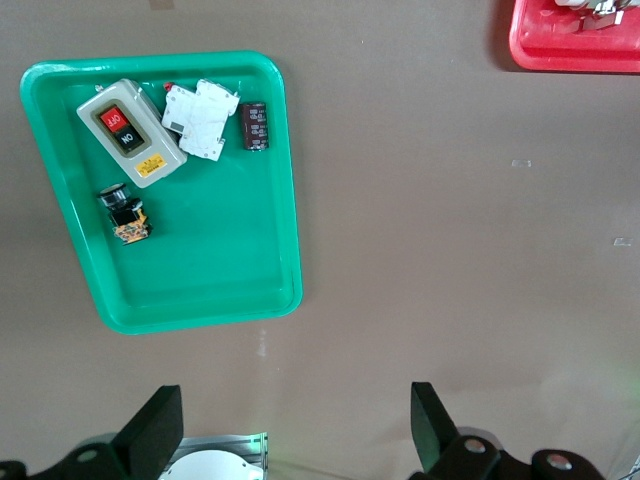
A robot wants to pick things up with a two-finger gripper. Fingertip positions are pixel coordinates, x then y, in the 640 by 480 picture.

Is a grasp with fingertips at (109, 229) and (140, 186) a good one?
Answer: Yes

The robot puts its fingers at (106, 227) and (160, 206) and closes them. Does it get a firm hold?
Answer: Yes

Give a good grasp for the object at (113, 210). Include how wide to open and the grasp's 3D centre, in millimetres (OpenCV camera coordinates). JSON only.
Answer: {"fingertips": [[105, 217], [153, 202]], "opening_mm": 61, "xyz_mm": [-234, -41, 464]}

